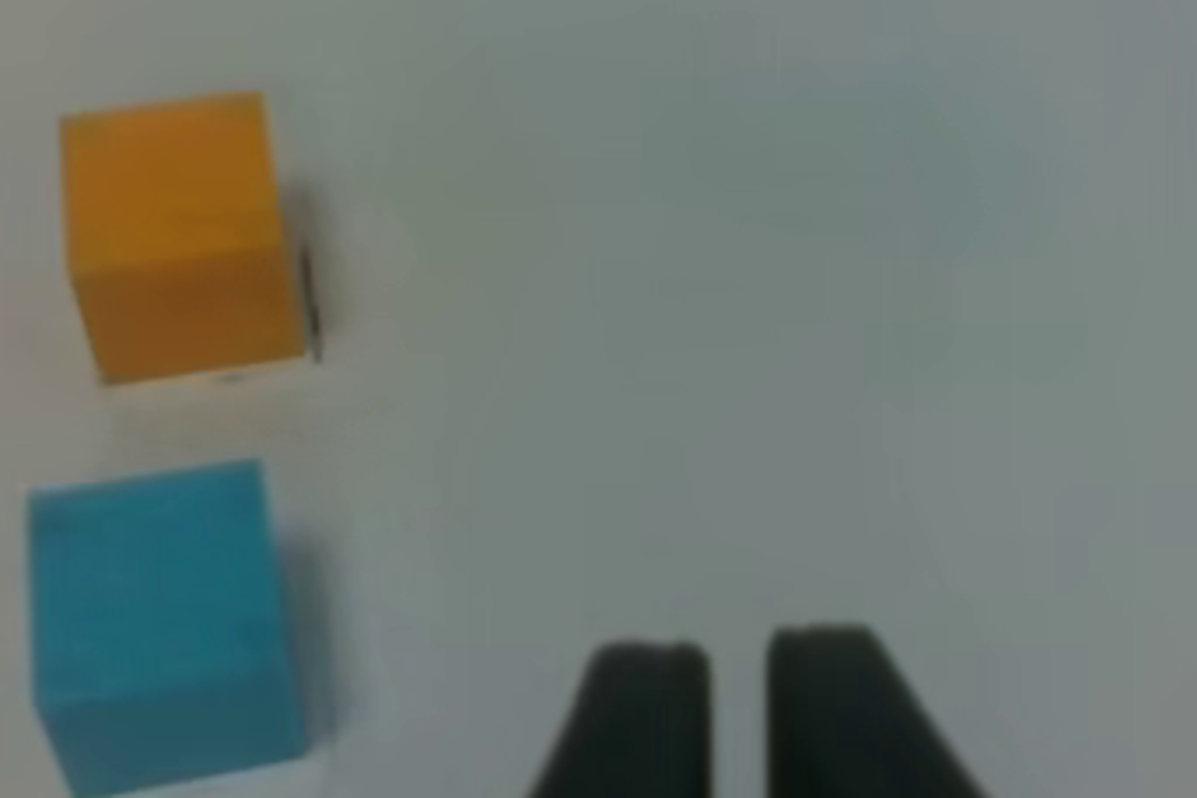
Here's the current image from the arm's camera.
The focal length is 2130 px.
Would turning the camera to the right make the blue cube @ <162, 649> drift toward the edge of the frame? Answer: yes
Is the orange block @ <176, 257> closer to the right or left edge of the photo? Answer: left
